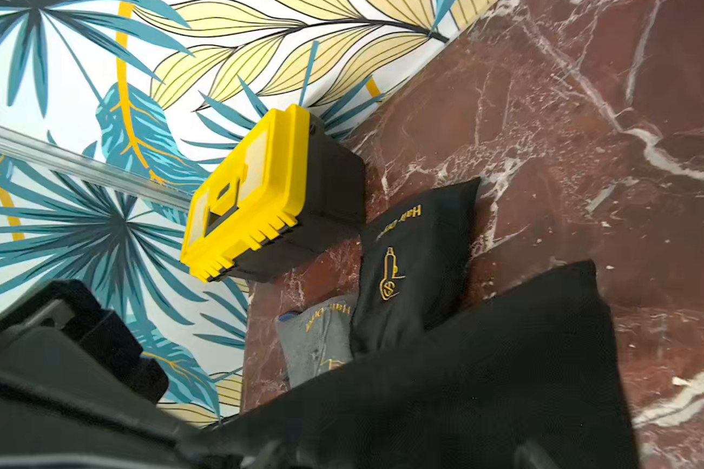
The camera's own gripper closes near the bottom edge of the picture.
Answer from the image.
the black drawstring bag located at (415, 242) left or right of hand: right
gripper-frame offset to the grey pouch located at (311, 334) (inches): left by 5, down by 10, forward by 14
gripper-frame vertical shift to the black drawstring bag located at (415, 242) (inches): down by 4
